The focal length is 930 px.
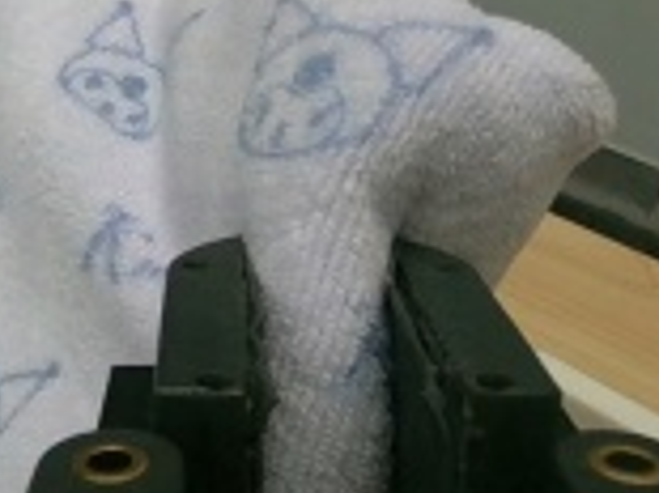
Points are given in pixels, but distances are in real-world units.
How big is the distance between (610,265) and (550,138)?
0.360m

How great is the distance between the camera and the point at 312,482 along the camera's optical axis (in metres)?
0.090

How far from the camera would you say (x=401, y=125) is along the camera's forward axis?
95 mm

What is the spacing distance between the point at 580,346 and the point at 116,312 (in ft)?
1.010

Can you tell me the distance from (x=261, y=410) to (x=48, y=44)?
3.57 inches

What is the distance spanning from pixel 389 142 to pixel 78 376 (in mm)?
59

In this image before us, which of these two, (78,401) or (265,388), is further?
(78,401)

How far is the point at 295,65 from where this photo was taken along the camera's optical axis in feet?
0.334

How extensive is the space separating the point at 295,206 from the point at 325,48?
0.018m

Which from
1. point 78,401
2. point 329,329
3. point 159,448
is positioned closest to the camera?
point 159,448

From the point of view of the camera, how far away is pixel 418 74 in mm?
96

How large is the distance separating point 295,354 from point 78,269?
51 millimetres

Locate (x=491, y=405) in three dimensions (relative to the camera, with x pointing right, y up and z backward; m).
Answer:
(0.012, -0.013, -0.074)

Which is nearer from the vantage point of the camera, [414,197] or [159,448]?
[159,448]

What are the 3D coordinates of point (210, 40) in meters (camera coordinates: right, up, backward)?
(-0.017, 0.029, -0.128)

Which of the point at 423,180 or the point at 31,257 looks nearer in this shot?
the point at 423,180

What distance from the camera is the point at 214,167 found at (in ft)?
0.380

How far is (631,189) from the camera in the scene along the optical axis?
150.8 centimetres

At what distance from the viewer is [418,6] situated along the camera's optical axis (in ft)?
0.334

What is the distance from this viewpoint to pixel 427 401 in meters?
0.081

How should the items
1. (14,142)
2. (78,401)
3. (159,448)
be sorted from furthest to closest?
(14,142), (78,401), (159,448)

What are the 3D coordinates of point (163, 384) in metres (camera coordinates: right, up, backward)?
(-0.014, -0.011, -0.076)

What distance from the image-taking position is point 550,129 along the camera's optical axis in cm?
9.9
